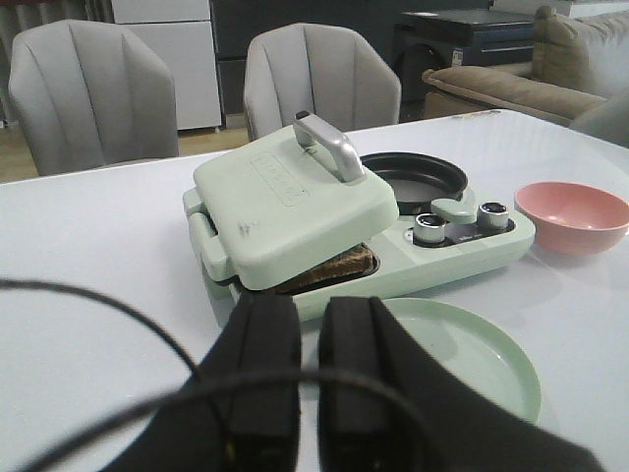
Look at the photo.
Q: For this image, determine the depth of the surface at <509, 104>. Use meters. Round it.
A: I'd say 1.63 meters.
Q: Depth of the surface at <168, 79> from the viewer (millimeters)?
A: It's about 1609 millimeters away.
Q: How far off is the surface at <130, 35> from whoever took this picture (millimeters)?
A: Looks like 1621 millimeters.
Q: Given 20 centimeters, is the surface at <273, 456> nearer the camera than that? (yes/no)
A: Yes
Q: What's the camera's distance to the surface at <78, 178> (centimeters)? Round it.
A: 83 centimeters, roughly.
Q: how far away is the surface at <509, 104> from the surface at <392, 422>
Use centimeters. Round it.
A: Roughly 173 centimeters.
